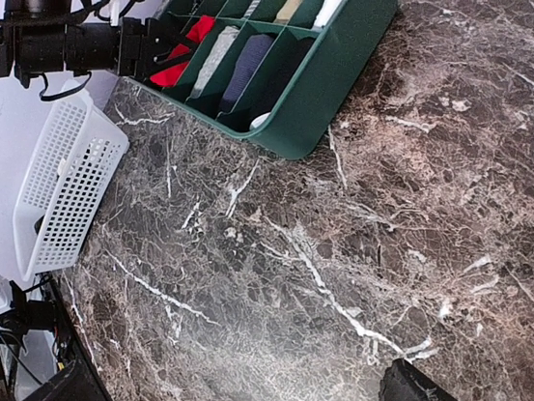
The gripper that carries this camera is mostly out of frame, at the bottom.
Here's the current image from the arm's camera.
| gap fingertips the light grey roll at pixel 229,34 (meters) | 0.352 |
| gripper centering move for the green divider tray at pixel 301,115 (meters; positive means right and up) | (0.052, 0.063) |
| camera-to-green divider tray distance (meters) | 0.252 |
